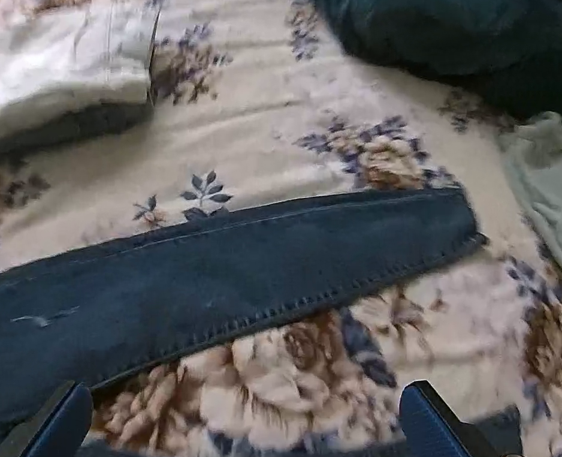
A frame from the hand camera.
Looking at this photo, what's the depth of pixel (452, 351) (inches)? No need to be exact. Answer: 12 in.
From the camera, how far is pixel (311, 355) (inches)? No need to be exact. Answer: 11 in.
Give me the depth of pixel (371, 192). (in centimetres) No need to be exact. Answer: 36 cm.
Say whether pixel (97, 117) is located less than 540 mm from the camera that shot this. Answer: Yes.
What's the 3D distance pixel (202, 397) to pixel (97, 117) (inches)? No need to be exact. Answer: 11 in.
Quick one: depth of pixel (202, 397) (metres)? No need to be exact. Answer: 0.26 m.
